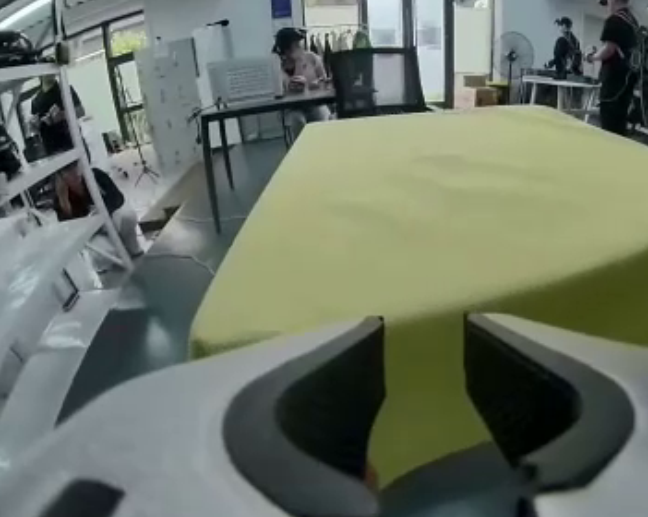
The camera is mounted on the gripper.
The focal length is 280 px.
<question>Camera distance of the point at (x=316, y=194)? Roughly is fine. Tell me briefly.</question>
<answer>0.3m or so.</answer>
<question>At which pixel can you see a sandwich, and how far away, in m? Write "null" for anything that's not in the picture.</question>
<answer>null</answer>
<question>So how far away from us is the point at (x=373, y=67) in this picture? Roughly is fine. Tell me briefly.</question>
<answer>Close to 1.2m.</answer>
